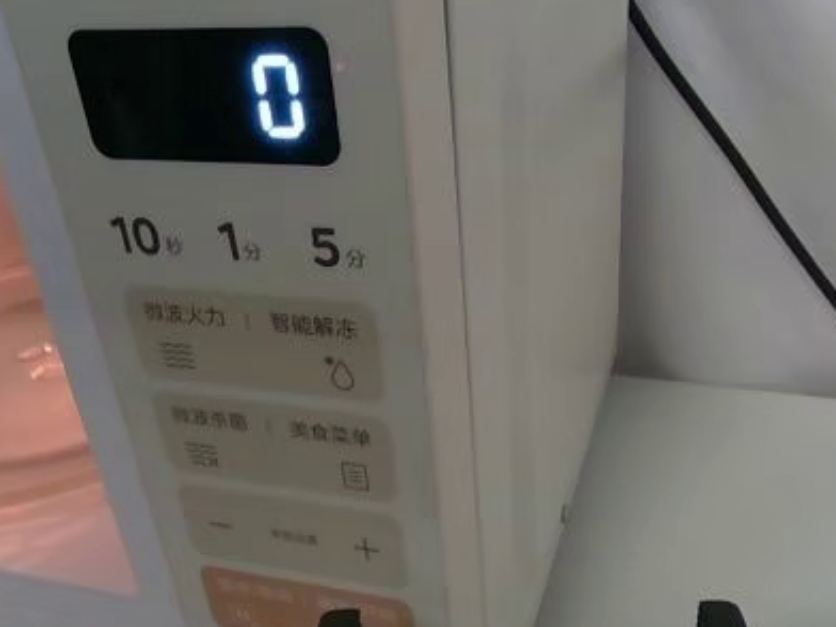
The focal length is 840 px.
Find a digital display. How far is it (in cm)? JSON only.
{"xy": [184, 92], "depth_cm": 15.5}
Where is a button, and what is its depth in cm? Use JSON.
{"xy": [299, 346], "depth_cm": 17.6}
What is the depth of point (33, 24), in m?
0.156
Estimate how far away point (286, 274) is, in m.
0.168
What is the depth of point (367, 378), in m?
0.175
